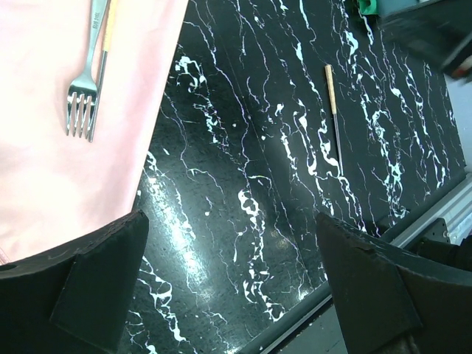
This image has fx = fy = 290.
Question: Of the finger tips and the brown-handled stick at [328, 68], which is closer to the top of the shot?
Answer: the brown-handled stick at [328, 68]

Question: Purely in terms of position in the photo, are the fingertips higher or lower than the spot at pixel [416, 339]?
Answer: higher

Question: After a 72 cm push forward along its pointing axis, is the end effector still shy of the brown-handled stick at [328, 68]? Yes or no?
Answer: no

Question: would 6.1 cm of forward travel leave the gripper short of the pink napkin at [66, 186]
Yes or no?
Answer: yes

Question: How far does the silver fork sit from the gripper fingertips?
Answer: roughly 25.0 cm

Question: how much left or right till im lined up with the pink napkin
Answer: left 18.0 cm

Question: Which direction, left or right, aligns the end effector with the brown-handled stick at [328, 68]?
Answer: right

